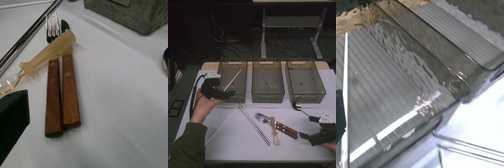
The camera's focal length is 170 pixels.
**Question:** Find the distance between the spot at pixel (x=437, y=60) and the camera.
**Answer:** about 0.188 meters

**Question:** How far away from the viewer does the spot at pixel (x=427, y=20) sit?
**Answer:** about 0.357 meters

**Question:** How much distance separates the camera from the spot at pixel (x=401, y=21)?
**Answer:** about 0.262 meters

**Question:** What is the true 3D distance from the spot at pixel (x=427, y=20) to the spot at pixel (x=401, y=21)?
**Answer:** about 0.112 meters

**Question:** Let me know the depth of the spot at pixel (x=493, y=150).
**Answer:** about 0.212 meters

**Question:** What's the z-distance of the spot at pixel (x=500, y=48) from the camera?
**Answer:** about 0.323 meters

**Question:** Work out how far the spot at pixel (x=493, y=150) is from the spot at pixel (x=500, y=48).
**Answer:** about 0.197 meters

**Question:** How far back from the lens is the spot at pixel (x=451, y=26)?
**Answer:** about 0.351 meters

